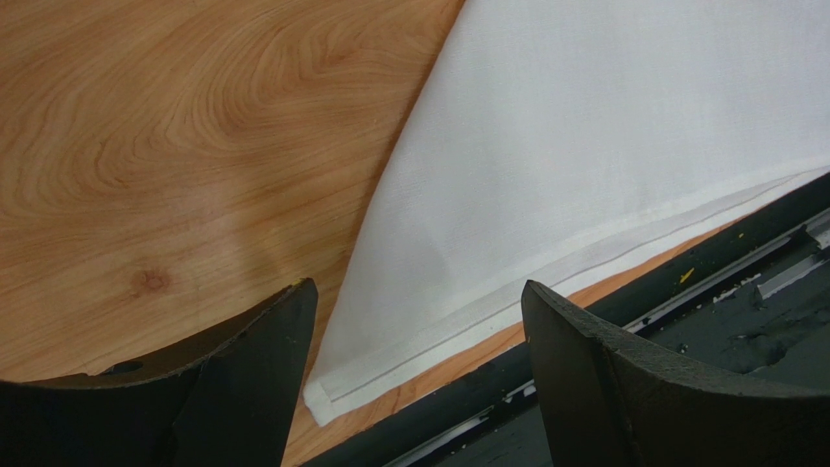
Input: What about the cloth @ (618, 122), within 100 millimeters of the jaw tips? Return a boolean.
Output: false
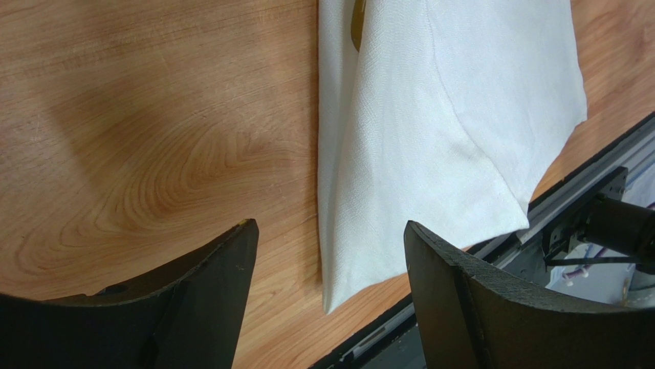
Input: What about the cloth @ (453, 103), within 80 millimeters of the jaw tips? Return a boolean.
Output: false
